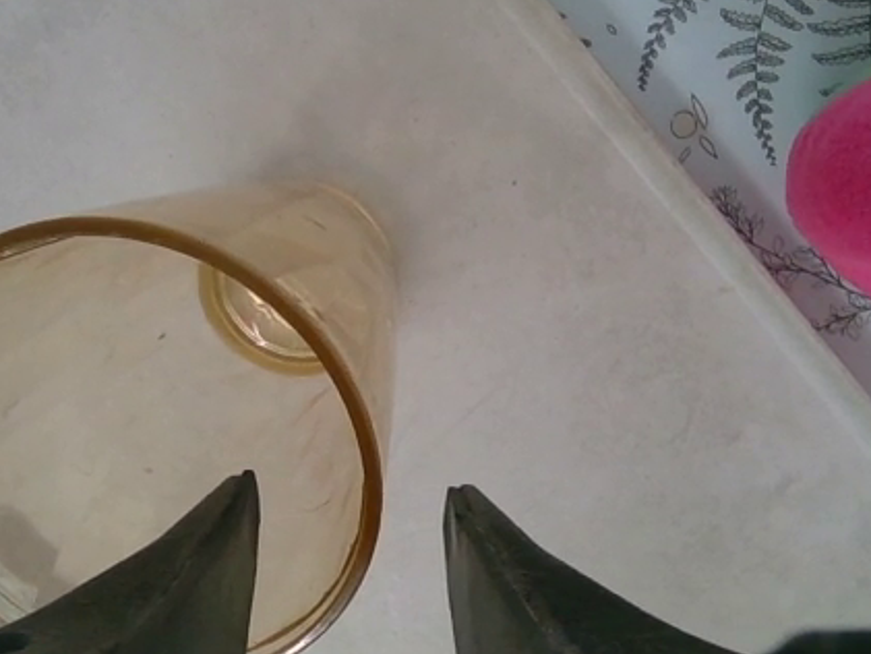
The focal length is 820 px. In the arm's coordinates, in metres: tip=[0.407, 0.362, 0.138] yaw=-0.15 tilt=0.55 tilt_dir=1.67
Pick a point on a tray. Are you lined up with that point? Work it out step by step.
Tray: at (27, 63)
Going straight down, the gripper lands at: (350, 496)
Offset right in the picture ≈ -0.118 m
Offset up in the picture ≈ 0.079 m
Picture right, in the arm's axes = (cos(yaw), sin(yaw)) = (cos(-0.15), sin(-0.15)) = (0.989, -0.149)
Picture up, in the arm's axes = (-sin(yaw), cos(yaw)) = (0.149, 0.989)
Move = offset right × picture right + offset up × picture up = -0.118 × (0.989, -0.149) + 0.079 × (0.149, 0.989) = (-0.105, 0.096) m
New position = tip + move = (0.407, 0.362) + (-0.105, 0.096) = (0.302, 0.458) m
Length of the move = √((-0.105)² + 0.096²) = 0.142 m
Lined up (within 0.02 m)? 0.142 ≥ 0.02, so no
